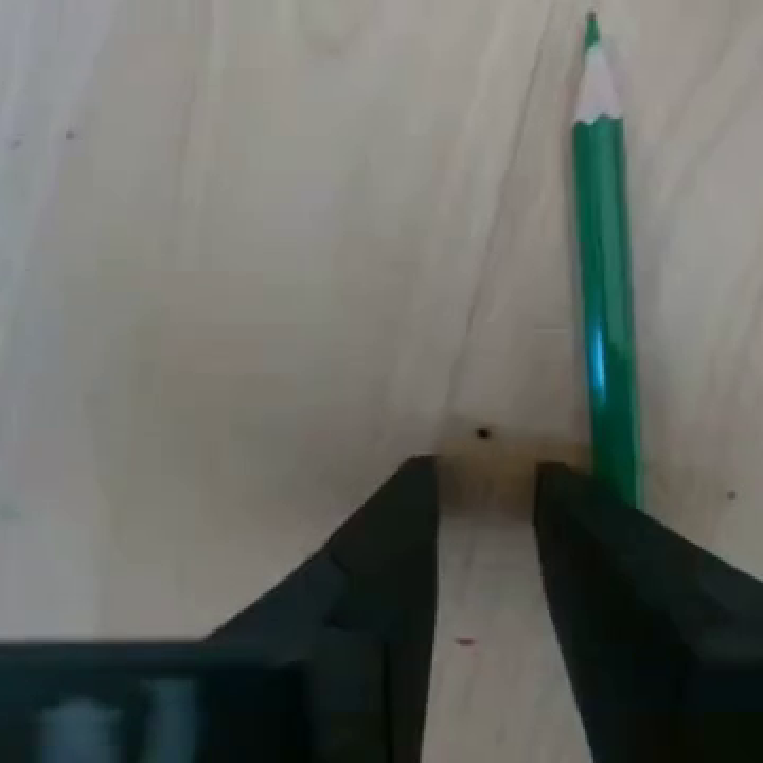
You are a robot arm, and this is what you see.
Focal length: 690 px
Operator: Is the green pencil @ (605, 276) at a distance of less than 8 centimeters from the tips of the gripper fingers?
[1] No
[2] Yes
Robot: 2
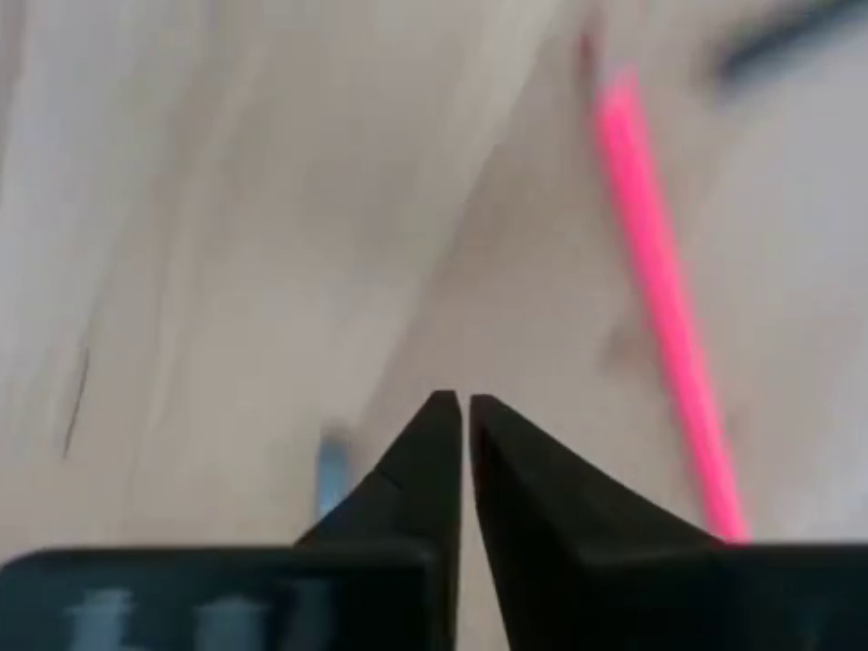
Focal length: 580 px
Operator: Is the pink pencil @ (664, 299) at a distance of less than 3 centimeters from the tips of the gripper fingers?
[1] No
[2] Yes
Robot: 1
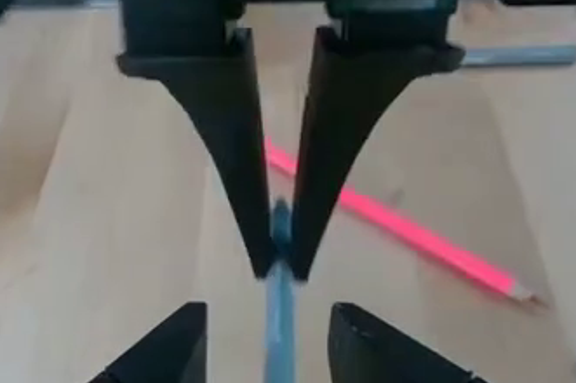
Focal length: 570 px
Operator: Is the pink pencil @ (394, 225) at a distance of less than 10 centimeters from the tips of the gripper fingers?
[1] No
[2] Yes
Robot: 1
